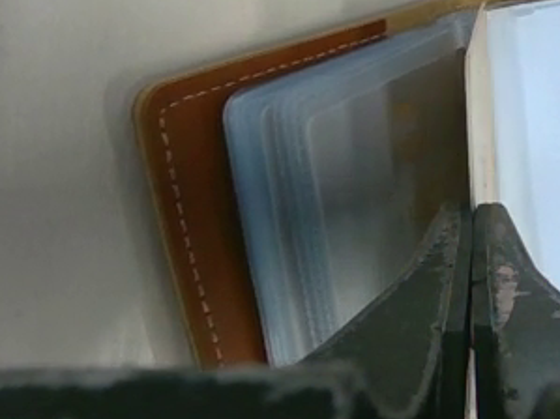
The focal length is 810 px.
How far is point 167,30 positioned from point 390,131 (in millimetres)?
50

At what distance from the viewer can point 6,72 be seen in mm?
125

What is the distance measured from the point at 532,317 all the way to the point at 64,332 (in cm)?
7.6

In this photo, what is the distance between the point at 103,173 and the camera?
5.38 inches

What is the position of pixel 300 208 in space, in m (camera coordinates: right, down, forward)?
(0.004, 0.000, 0.152)

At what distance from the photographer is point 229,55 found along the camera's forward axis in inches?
5.83

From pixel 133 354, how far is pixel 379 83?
0.066 meters

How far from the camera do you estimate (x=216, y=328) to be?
0.148 m

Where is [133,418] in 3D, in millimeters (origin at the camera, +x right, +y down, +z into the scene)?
(-5, 8, 36)

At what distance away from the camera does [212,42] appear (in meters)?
0.145

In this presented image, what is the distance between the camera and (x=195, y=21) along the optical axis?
14.3 cm

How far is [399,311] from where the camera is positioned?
0.095 meters

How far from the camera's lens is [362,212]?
0.162 meters

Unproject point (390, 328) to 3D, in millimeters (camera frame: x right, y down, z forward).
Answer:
(12, 13, 90)

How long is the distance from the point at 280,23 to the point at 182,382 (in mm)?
125

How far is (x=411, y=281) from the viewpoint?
10.4 centimetres

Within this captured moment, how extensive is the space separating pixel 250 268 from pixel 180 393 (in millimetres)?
113
